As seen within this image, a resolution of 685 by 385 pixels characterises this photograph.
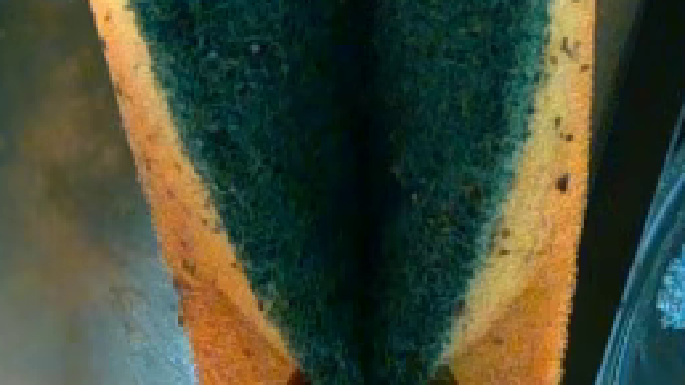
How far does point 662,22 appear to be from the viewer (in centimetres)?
21.4

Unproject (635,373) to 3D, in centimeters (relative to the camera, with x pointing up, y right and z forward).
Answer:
(-5.0, 8.1, 24.3)

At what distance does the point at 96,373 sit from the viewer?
10.10 inches

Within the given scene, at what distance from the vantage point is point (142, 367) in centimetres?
25.5

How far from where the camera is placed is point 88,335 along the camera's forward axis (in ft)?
0.83

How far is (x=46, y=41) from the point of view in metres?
0.23

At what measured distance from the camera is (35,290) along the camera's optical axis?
25.2 centimetres

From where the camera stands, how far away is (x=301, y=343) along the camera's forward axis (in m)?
0.09

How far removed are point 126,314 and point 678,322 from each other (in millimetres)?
155

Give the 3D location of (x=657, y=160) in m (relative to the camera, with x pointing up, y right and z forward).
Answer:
(0.008, 0.076, 0.206)

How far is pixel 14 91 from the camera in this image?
0.24 metres

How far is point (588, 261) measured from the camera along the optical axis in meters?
0.23

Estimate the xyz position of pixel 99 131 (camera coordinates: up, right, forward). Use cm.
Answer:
(1.7, -6.7, 23.9)
